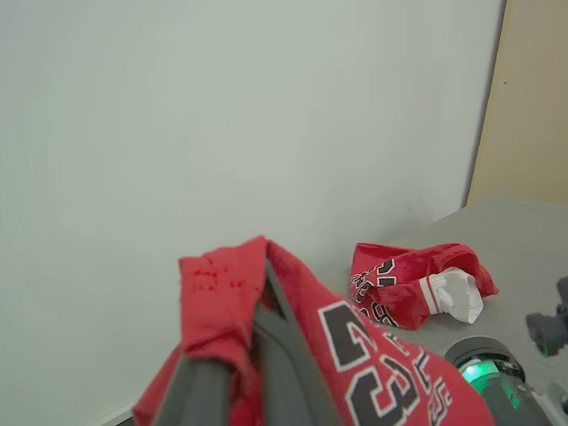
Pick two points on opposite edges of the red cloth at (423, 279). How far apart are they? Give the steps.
True size ≈ 11.0 cm
Opposite edges: (423, 322), (424, 249)
Apparent size = √((424 − 423)² + (322 − 249)²) = 73 px
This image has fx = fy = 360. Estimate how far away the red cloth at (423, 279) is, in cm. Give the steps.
Distance = focal length × true size ÷ apparent size = 360 × 11.0 ÷ 73 = 54.2 cm
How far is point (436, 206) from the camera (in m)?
1.451
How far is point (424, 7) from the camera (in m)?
1.028
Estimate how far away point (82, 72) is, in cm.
54.1
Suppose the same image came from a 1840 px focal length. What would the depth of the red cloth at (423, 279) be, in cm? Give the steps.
Distance = focal length × true size ÷ apparent size = 1840 × 11.0 ÷ 73 = 277.3 cm
